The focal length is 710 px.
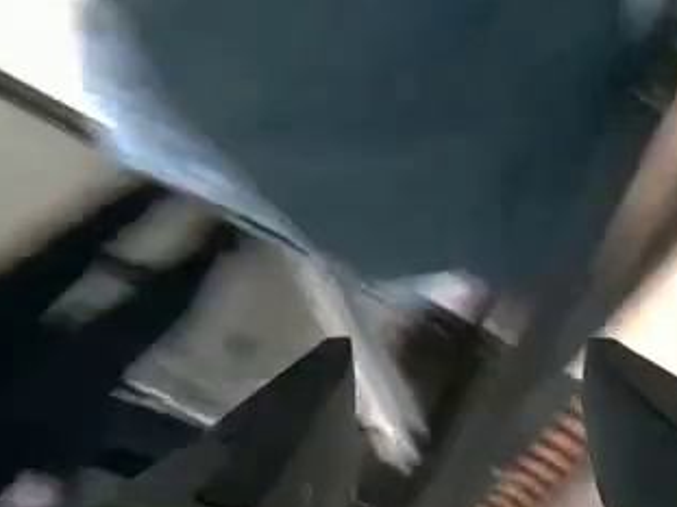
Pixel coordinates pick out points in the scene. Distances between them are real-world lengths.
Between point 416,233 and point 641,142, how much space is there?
10.7 cm

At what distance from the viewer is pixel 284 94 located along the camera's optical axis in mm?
315

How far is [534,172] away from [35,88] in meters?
0.319

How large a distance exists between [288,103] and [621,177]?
14.8cm

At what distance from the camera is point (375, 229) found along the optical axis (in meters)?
0.334

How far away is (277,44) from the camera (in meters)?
0.305

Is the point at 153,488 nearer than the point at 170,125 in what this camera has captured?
Yes

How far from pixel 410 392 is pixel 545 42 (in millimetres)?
201

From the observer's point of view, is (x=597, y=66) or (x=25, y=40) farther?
(x=25, y=40)

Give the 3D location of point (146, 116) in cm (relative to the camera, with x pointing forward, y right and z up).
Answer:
(36.8, -9.7, 7.0)

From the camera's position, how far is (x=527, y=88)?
0.286m

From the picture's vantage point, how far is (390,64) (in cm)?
29.1

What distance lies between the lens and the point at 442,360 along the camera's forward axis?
1.305 feet

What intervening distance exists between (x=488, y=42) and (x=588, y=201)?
0.083 metres

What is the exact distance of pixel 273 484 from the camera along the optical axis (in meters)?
0.063

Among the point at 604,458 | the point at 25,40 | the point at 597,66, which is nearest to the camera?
the point at 604,458

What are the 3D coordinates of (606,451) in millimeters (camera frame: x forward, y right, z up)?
(90, 35, -26)

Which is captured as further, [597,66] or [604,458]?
[597,66]

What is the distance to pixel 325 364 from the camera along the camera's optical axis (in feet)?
0.302

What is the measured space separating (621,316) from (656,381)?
0.327m

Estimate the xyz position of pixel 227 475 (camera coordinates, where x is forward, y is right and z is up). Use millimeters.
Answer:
(65, -10, -20)

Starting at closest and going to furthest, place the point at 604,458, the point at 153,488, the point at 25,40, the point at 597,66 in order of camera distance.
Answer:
1. the point at 153,488
2. the point at 604,458
3. the point at 597,66
4. the point at 25,40

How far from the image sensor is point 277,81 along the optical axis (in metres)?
0.314
